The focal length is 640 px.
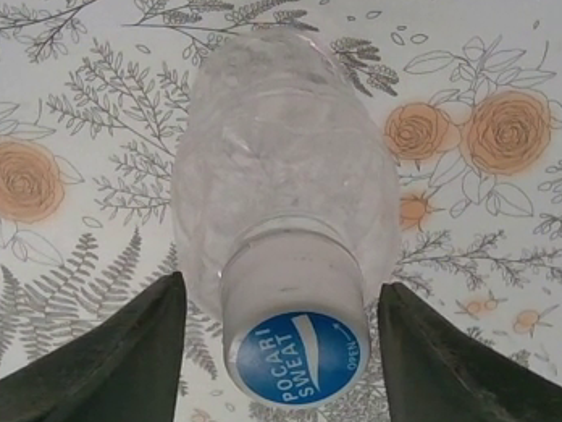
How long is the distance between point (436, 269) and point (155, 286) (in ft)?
0.65

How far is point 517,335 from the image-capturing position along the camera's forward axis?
0.33m

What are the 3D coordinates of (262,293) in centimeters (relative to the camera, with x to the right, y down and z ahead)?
(-0.4, 1.6, 12.5)

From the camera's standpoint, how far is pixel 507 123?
0.27 meters

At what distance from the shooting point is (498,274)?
12.21 inches

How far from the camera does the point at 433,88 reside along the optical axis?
0.873ft

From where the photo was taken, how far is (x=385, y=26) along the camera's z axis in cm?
25.4

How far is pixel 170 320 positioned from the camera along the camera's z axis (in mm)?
126

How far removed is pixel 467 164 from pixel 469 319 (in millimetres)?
87

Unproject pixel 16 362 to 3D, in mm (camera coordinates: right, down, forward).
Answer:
(-135, 78, 325)

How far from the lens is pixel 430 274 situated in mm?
309

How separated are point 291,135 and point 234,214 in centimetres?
3.2

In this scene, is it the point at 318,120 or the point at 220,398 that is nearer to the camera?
the point at 318,120

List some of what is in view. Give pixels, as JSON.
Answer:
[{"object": "clear bottle", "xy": [283, 164]}]

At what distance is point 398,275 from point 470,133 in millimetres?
77

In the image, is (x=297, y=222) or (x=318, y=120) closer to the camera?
(x=297, y=222)

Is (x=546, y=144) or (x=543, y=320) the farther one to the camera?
(x=543, y=320)

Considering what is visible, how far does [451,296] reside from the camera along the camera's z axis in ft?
1.03
